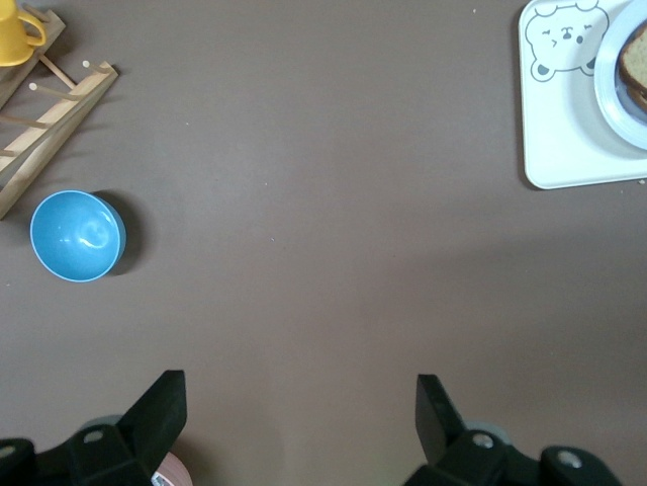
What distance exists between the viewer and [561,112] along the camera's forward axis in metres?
0.570

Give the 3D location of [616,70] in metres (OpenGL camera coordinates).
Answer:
(0.404, 0.247, -0.543)

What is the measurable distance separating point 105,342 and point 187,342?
5.43 inches

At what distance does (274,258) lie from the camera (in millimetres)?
614

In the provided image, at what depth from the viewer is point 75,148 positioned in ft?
1.963

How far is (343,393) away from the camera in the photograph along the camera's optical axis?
644mm

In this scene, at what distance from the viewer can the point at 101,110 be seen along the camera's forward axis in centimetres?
58.9

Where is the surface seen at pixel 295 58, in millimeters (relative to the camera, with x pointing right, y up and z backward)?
(-45, 276, -571)

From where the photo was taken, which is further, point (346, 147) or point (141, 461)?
point (346, 147)

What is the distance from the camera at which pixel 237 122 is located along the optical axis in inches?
23.07

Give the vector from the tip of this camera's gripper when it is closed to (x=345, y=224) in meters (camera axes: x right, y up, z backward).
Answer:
(0.039, 0.098, -0.439)

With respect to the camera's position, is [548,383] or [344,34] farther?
[548,383]

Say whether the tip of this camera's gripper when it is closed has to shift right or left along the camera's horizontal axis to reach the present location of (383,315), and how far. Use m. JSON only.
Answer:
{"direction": "right", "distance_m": 0.101}

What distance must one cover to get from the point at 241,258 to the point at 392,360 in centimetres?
29.3

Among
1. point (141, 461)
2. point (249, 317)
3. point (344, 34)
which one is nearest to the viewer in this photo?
point (141, 461)

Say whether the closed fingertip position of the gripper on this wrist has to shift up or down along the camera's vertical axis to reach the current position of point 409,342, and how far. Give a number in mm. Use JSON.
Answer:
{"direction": "down", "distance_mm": 90}

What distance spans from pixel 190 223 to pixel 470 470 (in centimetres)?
58.0

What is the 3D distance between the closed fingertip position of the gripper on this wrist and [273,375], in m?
0.506

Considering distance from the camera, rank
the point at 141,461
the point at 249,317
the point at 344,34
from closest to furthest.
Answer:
1. the point at 141,461
2. the point at 344,34
3. the point at 249,317

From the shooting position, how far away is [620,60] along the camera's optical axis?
531mm

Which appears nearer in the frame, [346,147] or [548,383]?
[346,147]

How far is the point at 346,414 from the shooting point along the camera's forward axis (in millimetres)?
649

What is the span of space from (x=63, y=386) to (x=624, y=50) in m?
0.995

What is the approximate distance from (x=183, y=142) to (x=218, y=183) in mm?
81

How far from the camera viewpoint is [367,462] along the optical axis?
0.661 metres

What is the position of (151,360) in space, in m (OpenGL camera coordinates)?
(-0.291, -0.188, -0.646)

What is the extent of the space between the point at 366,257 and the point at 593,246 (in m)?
0.349
